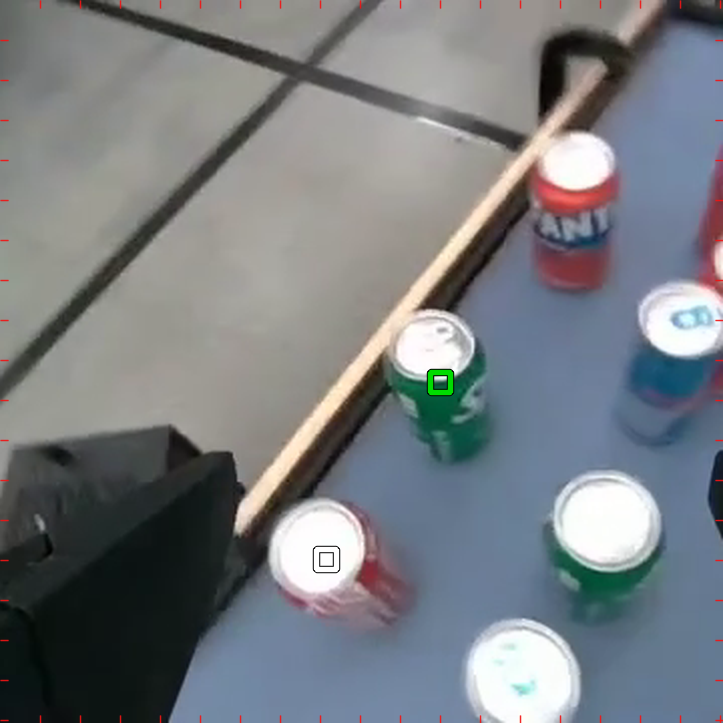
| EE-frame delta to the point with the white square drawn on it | left by 6 cm, down by 17 cm and forward by 21 cm |
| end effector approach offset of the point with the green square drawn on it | 29 cm |
